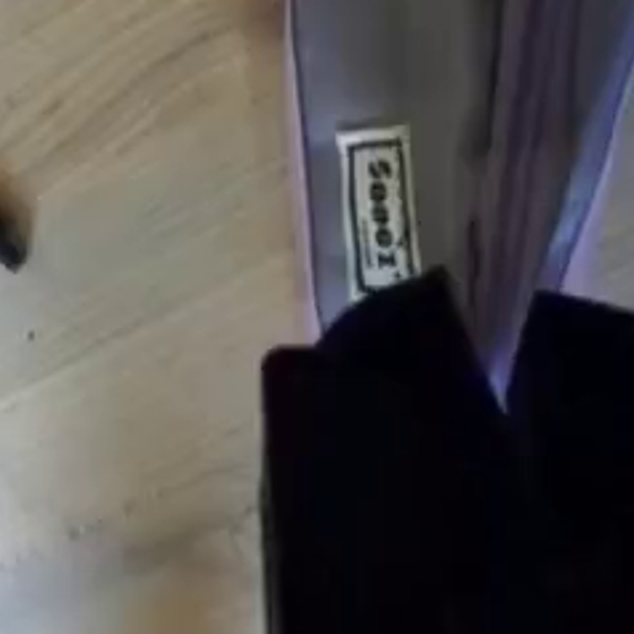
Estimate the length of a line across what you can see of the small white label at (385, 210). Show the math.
True size: about 1.4 cm
Opposite edges: (344, 215), (413, 208)
Apparent size = sqrt((413 - 344)^2 + (215 - 208)^2) = 69 px
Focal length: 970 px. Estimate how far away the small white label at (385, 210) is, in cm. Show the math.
Depth = focal length * true size / apparent size = 970 * 1.4 / 69 = 19.7 cm
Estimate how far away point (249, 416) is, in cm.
28.6
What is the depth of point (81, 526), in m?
0.300
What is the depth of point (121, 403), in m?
0.292
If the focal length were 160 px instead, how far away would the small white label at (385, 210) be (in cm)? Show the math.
Depth = focal length * true size / apparent size = 160 * 1.4 / 69 = 3.2 cm
